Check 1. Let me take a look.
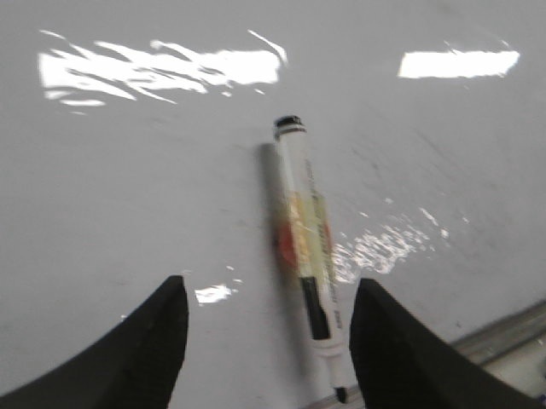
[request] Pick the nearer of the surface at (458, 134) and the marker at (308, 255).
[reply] The marker at (308, 255) is closest.
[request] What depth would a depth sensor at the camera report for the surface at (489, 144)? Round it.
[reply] 29 cm or so.
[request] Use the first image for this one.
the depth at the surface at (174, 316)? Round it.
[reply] It's about 9 cm away.
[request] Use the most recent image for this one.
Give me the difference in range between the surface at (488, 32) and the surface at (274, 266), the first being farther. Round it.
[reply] Just about 10 cm.
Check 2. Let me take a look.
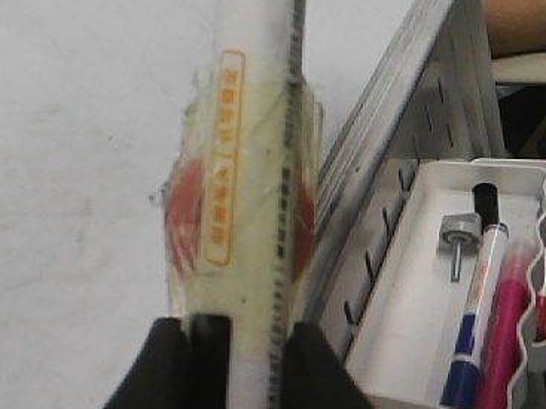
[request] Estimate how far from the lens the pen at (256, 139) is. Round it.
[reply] Roughly 11 cm from the viewpoint.
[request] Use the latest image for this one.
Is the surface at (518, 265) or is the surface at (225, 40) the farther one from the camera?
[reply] I'd go with the surface at (518, 265).
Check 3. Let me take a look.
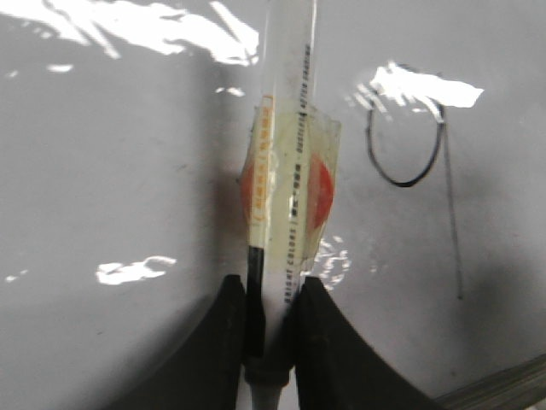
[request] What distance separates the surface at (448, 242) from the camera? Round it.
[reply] Its depth is about 20 cm.
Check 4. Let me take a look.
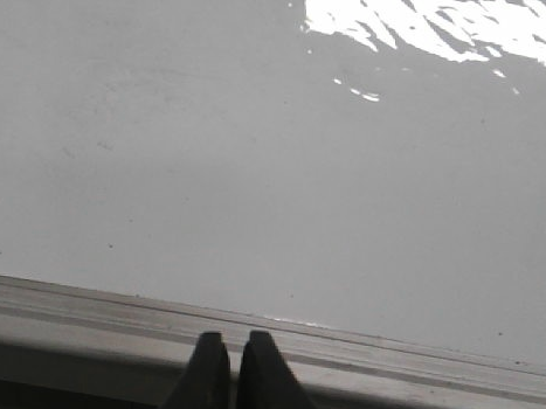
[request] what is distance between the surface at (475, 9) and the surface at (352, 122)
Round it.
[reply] They're about 6 cm apart.
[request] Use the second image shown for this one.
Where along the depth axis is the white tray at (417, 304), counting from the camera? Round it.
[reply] About 44 cm from the camera.
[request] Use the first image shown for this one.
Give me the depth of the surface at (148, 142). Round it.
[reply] Estimated at 20 cm.
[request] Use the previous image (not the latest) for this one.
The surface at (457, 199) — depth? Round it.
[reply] Maybe 21 cm.
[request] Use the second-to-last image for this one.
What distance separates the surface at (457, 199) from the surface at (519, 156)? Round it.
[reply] Around 6 cm, point to point.
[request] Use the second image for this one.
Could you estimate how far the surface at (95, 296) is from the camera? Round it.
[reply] About 21 cm.
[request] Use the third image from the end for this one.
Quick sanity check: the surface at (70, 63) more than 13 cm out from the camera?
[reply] yes
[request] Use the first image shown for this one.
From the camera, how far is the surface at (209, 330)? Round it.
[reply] It's about 19 cm away.
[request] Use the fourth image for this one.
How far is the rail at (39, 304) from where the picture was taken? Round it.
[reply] Maybe 18 cm.
